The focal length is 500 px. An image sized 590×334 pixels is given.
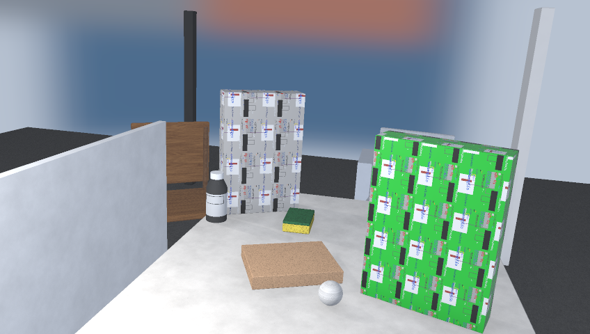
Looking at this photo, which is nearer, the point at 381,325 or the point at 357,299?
the point at 381,325

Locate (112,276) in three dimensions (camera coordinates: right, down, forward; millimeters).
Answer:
(-445, 267, 1210)

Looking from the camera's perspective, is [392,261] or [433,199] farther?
[392,261]

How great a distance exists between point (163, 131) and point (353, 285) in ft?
2.536

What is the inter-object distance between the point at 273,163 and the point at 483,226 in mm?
572

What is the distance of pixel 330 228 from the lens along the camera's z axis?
1.127 meters

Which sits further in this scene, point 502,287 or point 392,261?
point 502,287

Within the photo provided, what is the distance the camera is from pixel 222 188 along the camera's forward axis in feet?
3.636

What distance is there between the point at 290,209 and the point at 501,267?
467mm

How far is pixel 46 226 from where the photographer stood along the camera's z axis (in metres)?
0.950

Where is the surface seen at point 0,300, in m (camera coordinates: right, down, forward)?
(-0.506, 0.230, 0.853)

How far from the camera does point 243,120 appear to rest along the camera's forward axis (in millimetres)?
1129

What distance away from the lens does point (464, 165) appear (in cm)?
71.5

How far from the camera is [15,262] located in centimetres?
87.9

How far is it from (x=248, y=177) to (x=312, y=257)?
319 mm

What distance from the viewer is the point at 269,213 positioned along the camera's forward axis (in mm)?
1197

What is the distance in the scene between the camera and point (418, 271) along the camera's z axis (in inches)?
30.86
